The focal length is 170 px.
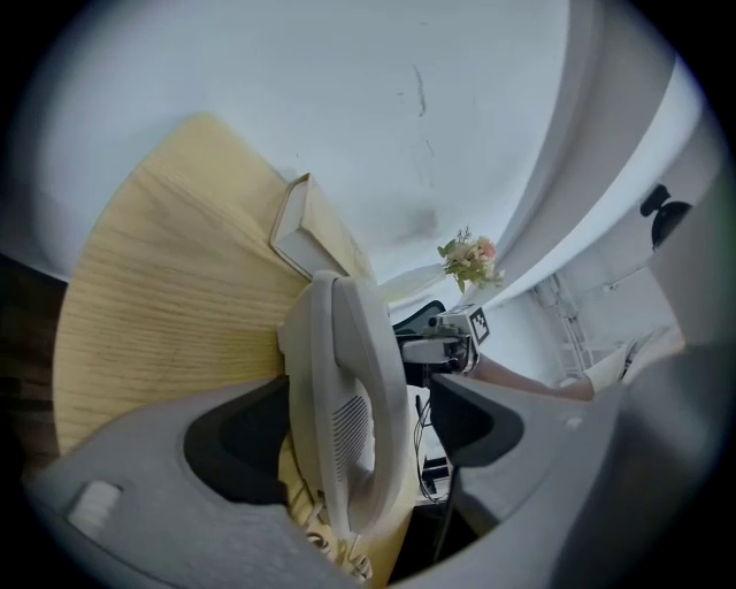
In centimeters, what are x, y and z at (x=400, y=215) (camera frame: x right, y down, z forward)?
(8.3, -19.1, 40.4)

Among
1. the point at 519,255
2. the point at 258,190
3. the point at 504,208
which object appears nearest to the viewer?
the point at 258,190

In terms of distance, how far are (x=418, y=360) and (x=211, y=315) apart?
216 millimetres

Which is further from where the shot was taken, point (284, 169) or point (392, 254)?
point (392, 254)

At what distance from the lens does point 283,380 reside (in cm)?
7.7

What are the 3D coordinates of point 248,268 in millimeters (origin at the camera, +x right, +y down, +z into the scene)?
(-98, -20, 128)

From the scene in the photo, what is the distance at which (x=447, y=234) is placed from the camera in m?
0.53

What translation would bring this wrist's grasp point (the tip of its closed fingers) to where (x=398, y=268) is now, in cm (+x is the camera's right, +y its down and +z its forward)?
(11.2, -14.6, 54.3)

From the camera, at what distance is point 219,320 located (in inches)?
3.56

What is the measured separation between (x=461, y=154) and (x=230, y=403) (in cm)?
46.0

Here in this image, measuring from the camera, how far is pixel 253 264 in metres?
0.14

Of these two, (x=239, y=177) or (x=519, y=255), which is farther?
(x=519, y=255)

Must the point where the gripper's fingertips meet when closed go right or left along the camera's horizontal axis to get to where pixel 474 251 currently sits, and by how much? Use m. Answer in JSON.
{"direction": "right", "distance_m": 0.249}

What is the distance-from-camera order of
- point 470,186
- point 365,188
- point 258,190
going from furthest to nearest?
point 470,186 → point 365,188 → point 258,190

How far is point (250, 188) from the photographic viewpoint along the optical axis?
0.15m

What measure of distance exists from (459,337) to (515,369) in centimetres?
330.3

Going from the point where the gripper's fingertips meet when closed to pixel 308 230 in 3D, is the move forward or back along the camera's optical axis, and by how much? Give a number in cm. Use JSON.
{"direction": "forward", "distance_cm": 4.6}

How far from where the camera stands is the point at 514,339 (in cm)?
235.0

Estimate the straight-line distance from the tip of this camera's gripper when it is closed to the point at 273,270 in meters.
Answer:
0.13

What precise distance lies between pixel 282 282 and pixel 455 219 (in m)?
0.51

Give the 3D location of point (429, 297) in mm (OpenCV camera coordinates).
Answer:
(441, 32, 1187)

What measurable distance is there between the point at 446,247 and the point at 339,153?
335 mm

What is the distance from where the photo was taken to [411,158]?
0.877 feet

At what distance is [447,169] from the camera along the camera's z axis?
0.30 m

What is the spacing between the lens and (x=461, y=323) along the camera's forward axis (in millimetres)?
253

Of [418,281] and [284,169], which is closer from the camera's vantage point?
[284,169]

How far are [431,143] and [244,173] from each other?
303 millimetres
